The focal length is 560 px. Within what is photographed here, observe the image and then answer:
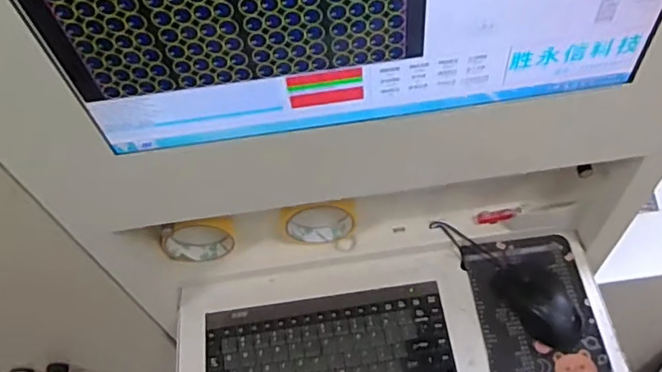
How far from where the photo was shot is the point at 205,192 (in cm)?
76.9

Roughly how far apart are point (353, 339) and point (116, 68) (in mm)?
388

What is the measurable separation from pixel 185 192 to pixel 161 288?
0.140m

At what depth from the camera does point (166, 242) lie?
2.116ft

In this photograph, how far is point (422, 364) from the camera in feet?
1.985

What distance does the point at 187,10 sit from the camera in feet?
1.159

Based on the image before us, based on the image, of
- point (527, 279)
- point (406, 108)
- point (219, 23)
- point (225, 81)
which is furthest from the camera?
point (527, 279)

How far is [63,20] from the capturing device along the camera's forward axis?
1.146ft

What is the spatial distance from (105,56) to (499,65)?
0.273 metres

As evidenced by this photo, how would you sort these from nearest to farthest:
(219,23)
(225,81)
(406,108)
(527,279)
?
(219,23)
(225,81)
(406,108)
(527,279)

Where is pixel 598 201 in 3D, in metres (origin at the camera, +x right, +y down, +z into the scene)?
(0.317, 0.018, 0.650)

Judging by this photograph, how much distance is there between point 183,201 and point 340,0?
1.566 ft

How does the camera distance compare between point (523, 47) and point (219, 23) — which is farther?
point (523, 47)

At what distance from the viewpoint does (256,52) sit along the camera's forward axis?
0.384 metres

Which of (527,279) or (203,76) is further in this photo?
(527,279)

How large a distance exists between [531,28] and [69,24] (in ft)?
0.984

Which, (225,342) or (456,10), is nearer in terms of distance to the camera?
(456,10)

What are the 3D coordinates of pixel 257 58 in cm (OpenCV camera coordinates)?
(-5.0, -8.6, 38.7)

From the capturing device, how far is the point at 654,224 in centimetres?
85.4

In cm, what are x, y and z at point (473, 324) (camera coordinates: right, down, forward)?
(16.3, 15.8, 62.0)

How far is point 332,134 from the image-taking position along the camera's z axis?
0.776 metres

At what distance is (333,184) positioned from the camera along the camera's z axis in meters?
0.796
